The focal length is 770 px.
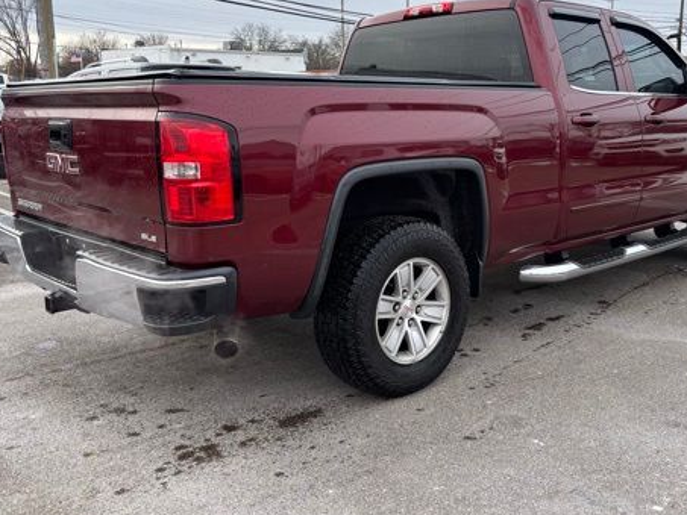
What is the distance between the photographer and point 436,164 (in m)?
3.65

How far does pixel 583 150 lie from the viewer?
443 centimetres

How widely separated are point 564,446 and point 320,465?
104 cm

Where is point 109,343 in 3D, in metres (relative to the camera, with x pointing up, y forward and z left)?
(-0.50, 4.67, 1.37)

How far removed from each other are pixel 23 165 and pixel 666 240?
4206 mm

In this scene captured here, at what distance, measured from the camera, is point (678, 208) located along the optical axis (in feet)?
18.0

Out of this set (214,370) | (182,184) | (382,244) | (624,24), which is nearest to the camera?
(182,184)

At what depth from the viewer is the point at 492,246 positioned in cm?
412

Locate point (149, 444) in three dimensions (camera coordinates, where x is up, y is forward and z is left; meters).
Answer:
(-0.80, 3.42, 0.83)

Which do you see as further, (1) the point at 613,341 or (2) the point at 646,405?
(1) the point at 613,341

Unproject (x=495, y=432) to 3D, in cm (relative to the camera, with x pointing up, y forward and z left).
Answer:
(-77, 342, -67)

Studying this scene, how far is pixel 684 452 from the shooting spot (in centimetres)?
319

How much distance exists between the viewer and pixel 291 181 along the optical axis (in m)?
3.14

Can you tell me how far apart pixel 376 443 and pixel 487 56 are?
244 cm

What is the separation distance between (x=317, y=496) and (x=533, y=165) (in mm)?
2144

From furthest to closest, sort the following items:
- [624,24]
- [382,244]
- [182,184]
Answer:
[624,24]
[382,244]
[182,184]

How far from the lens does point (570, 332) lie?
4.73 m

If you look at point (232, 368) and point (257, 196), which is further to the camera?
point (232, 368)

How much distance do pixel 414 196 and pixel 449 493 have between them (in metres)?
1.55

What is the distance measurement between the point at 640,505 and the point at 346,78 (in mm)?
2078

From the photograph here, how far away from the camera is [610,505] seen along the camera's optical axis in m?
2.82

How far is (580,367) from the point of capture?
13.6 ft

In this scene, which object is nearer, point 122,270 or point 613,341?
point 122,270
